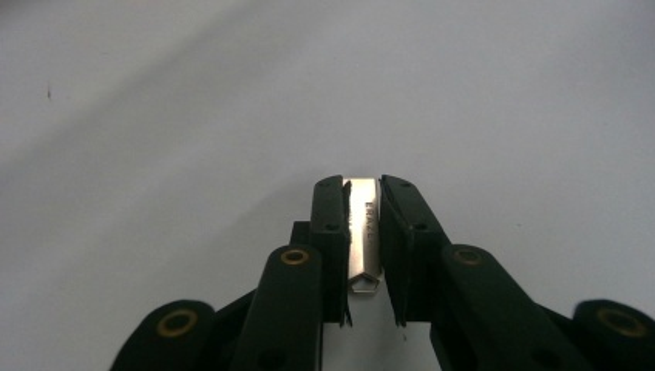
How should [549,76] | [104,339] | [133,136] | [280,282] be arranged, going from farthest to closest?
[549,76] → [133,136] → [104,339] → [280,282]

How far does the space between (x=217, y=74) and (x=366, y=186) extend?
0.078 metres

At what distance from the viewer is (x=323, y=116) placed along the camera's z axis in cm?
12.9

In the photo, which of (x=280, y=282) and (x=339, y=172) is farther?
(x=339, y=172)

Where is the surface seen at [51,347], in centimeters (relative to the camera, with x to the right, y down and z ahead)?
(-7.8, 4.6, 9.4)

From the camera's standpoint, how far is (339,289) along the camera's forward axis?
0.254 ft

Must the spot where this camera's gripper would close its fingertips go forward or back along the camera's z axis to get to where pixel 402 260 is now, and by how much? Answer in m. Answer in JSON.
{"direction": "back", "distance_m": 0.039}

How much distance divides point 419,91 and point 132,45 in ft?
0.389

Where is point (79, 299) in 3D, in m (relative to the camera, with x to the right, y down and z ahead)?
(-0.074, 0.034, 0.099)

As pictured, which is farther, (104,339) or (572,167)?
(572,167)

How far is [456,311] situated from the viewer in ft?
0.189

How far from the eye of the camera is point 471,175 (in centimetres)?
12.4

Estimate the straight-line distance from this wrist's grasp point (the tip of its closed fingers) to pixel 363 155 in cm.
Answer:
2.2

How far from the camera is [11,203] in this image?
10.9 centimetres

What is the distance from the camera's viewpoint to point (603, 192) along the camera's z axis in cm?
12.5

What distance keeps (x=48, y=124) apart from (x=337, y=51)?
112mm

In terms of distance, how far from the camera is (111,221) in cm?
10.9

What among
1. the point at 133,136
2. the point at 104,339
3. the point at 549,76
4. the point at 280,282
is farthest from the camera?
the point at 549,76

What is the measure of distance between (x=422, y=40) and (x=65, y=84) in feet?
0.476

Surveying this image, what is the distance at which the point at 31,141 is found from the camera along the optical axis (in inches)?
4.62

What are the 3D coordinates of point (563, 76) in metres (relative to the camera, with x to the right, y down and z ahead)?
(0.102, -0.047, 0.144)

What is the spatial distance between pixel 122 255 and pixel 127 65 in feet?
0.250

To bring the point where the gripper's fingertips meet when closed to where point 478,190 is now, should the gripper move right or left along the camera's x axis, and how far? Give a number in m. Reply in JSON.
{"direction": "right", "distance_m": 0.045}

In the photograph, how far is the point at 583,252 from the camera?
4.55 inches

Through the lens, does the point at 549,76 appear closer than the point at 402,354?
No

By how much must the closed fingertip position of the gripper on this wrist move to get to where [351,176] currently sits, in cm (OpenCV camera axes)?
(-0.1, -1.1, 0.4)

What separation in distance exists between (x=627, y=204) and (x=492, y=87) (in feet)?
0.218
